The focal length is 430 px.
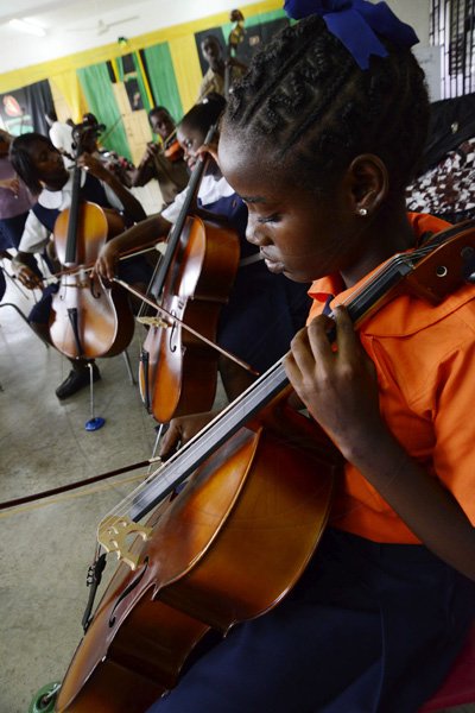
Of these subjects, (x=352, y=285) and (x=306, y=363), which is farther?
(x=352, y=285)

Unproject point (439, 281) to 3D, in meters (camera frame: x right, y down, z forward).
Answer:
(0.25, -0.09, 0.53)

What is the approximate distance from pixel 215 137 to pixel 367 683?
176 cm

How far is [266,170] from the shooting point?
562 millimetres

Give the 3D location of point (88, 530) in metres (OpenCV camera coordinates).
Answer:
(-0.58, 0.67, 1.66)

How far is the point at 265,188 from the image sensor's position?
575 millimetres

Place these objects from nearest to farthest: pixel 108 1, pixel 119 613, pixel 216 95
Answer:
pixel 119 613 < pixel 216 95 < pixel 108 1

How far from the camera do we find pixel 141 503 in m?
0.86

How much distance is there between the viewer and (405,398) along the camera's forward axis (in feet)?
1.86

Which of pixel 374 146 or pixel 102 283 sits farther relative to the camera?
pixel 102 283

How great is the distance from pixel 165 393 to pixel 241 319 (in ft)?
1.35

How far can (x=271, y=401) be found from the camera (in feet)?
2.21

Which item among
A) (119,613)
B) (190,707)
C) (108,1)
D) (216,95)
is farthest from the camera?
(108,1)

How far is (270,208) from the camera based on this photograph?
1.94 ft

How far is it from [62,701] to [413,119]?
1136mm

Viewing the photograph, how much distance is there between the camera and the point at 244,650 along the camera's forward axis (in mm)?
701

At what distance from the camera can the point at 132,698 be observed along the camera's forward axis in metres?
0.80

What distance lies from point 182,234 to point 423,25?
3.20 m

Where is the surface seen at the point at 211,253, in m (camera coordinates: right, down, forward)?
(-0.09, -0.37, 1.53)

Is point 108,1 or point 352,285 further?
point 108,1

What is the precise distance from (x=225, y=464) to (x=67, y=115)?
8.90m

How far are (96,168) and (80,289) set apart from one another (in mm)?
652

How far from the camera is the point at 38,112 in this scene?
25.3 feet
